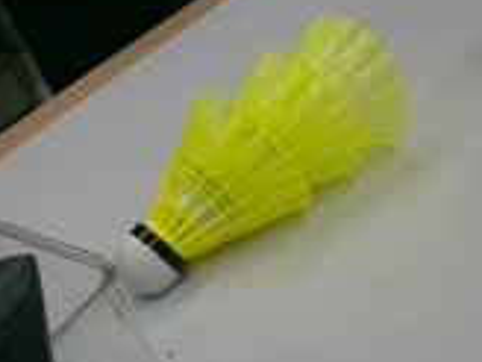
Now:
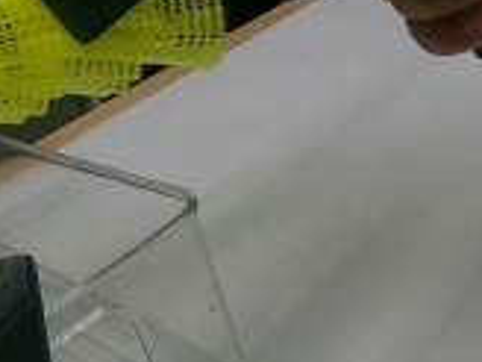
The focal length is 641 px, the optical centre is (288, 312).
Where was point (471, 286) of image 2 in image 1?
[449, 302]
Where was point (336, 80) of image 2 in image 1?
hidden
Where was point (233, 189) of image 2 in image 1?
hidden
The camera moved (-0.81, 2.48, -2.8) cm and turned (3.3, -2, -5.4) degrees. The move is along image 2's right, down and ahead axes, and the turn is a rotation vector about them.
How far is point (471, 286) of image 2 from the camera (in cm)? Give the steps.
Same point in image 1: (449, 302)
Lens distortion: small
With the camera's turn undone = (449, 302) rotated by (-3.3, 2, 5.4) degrees = (472, 355)
Parallax in y = 355 − 286 = 69 px
Pixels from centre = 355 − 312 = 43 px
Depth = (focal length × move down − pixels from centre × move ahead) / parallax = (641 × 2.48 − 43 × (-2.8)) / 69 = (1589.68 − (-120.4)) / 69 = 1710.08 / 69 = 24.8 cm
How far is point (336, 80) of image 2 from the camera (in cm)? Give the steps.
Same point in image 1: hidden, so can't triangulate
Estimated depth ≈ 45.3 cm
